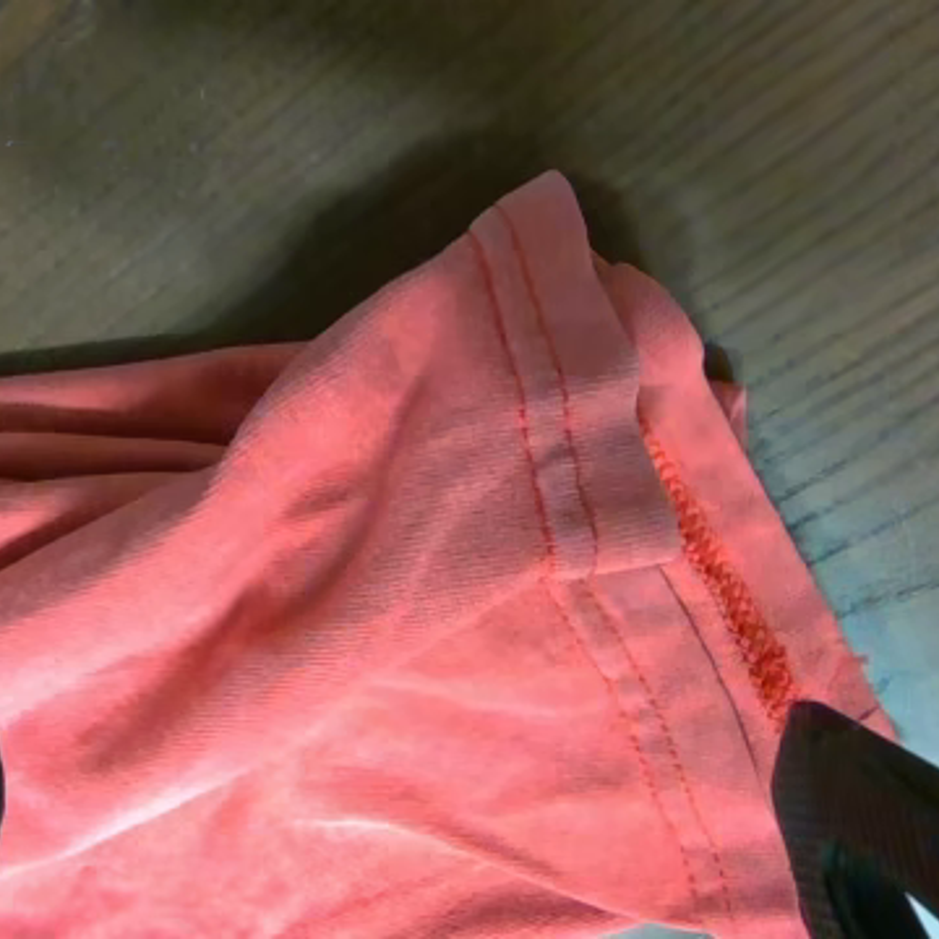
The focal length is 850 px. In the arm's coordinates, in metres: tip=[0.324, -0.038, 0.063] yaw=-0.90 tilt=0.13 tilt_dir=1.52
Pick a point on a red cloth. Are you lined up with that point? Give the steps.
Red cloth: pixel (356, 590)
Going straight down, the gripper lands at: (404, 611)
Error right in the picture: about -0.009 m
Error up in the picture: about 0.000 m
Picture right, in the arm's axes = (cos(yaw), sin(yaw)) = (cos(-0.90), sin(-0.90)) = (0.622, -0.783)
Picture up, in the arm's axes = (-sin(yaw), cos(yaw)) = (0.783, 0.622)
Move = error right * picture right + error up * picture up = -0.009 * (0.622, -0.783) + 0.000 * (0.783, 0.622) = (-0.006, 0.007) m
New position = tip + move = (0.324, -0.038) + (-0.006, 0.007) = (0.318, -0.031) m
Distance to move = sqrt((-0.006)^2 + 0.007^2) = 0.009 m
Lined up (within 0.02 m)? 0.009 < 0.02, so yes
